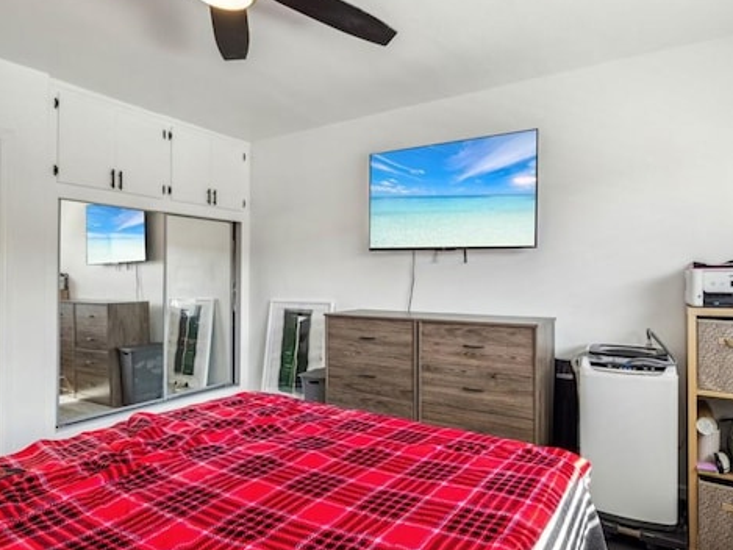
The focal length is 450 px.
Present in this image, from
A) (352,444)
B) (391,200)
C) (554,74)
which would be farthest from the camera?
(391,200)

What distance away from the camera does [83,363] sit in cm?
341

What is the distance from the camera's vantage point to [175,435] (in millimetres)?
1585

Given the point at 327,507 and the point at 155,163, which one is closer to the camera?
the point at 327,507

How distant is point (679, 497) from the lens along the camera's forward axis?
2.07m

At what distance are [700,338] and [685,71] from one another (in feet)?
4.89

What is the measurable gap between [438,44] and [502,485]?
2.24m

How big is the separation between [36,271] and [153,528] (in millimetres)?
2630

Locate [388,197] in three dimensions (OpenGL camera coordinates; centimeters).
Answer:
(17, 55, -323)

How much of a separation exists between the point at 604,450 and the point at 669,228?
126cm

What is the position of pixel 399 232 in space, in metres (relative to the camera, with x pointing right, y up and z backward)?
(0.25, 0.30, -3.18)

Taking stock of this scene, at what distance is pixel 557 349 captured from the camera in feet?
8.65

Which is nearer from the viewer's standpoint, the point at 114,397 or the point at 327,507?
the point at 327,507

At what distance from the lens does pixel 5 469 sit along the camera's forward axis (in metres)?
1.36

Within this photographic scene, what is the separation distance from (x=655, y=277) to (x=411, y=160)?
5.64ft

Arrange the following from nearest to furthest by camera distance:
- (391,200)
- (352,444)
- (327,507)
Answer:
(327,507)
(352,444)
(391,200)

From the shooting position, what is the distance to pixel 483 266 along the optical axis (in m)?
2.95

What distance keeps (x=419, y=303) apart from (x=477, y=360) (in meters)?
0.88

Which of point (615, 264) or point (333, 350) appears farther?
point (333, 350)

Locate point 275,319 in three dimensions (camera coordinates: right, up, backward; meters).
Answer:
(-0.78, -0.40, -4.10)

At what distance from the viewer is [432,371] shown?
2.57m

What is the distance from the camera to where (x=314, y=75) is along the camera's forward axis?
2.90 meters

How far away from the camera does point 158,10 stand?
2.29 metres
